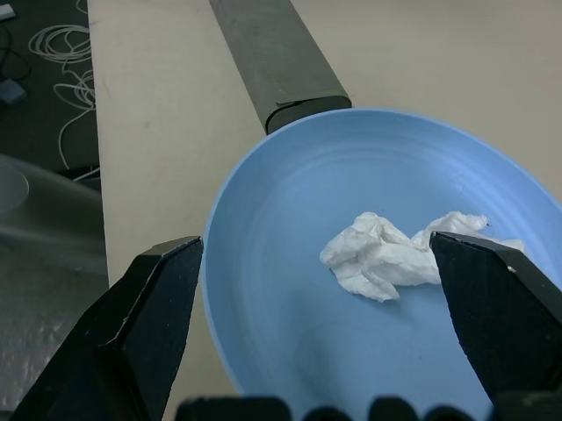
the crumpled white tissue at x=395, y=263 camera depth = 15.2 centimetres
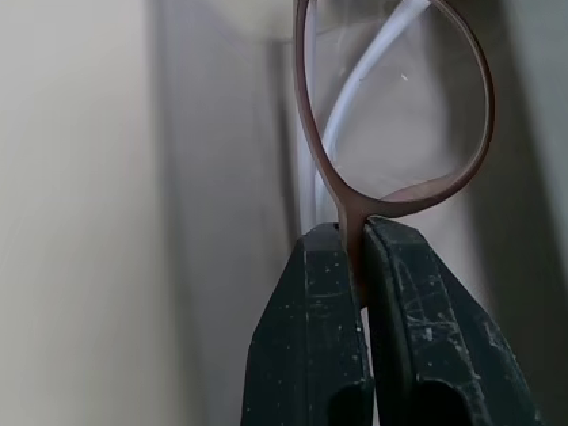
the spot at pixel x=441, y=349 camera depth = 6.5 centimetres
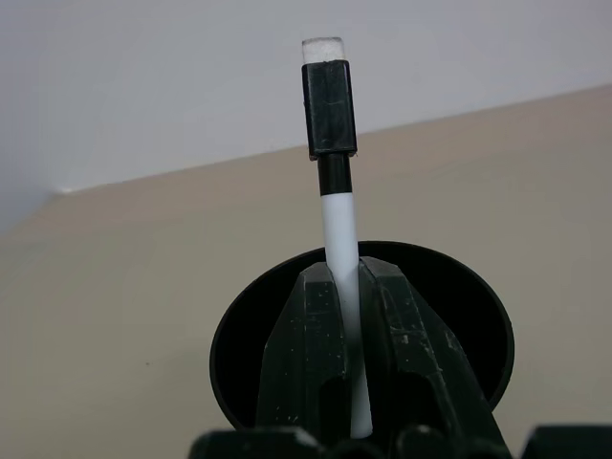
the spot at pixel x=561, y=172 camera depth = 39.5 centimetres
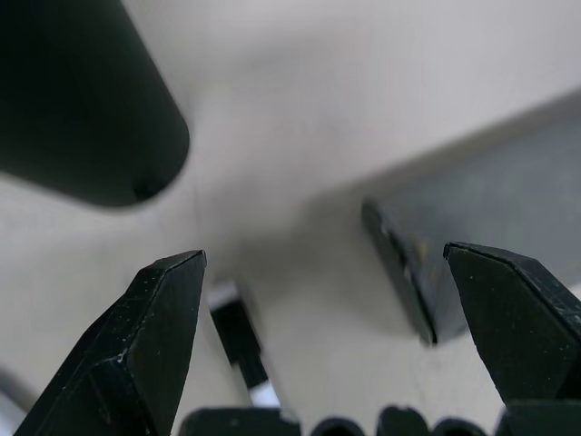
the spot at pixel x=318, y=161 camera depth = 16.1 centimetres
